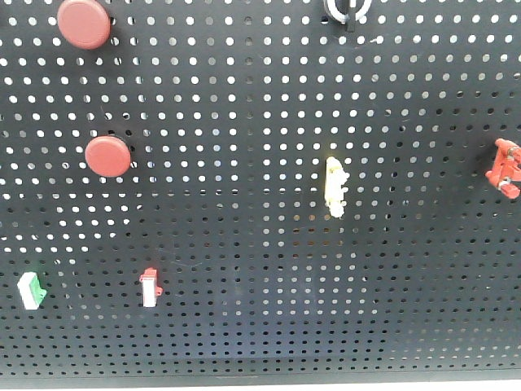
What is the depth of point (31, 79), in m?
0.344
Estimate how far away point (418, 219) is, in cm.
42.3
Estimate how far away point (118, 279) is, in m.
0.443
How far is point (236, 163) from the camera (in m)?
0.386
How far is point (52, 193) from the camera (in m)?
0.394
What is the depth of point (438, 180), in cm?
40.3
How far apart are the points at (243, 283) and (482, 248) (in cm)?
26.4
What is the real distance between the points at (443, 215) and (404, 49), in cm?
17.8
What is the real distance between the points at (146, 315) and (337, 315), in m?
0.225
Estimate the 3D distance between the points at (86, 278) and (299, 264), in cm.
23.5
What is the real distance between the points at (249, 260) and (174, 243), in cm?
8.2
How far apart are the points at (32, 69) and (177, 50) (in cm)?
12.5
